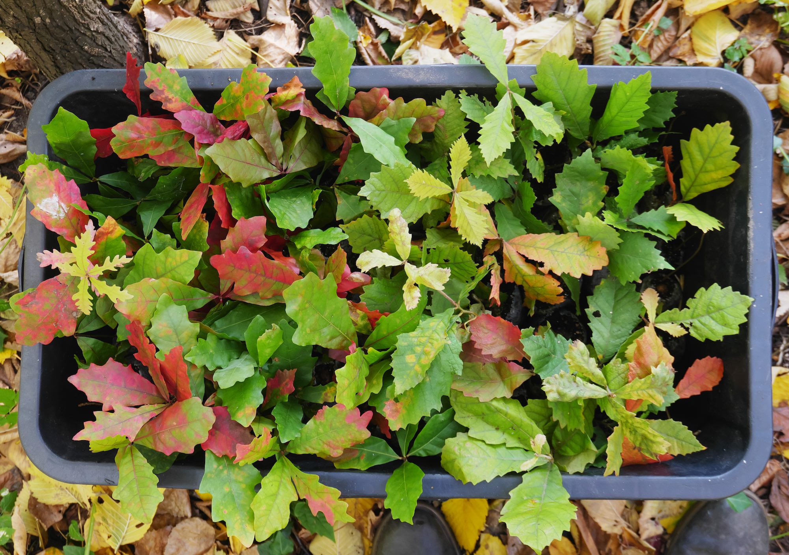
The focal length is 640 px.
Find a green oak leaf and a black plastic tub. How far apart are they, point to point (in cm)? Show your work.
Green oak leaf: pixel (231, 495), depth ≈ 54.2 cm
Black plastic tub: pixel (720, 264), depth ≈ 62.2 cm
Offset in the image plane ≈ 49.2 cm
Depth offset = 62.2 - 54.2 = 8.0 cm
Total distance = √(offset in the image plane² + depth offset²) = √(49.2² + 8.0²) = 49.8 cm
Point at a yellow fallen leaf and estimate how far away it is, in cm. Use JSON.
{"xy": [184, 39], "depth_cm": 79.8}
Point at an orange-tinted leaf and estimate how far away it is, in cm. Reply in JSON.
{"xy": [561, 252], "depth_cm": 56.5}
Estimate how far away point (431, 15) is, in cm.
83.8
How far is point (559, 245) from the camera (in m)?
0.57
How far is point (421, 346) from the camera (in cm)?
52.1
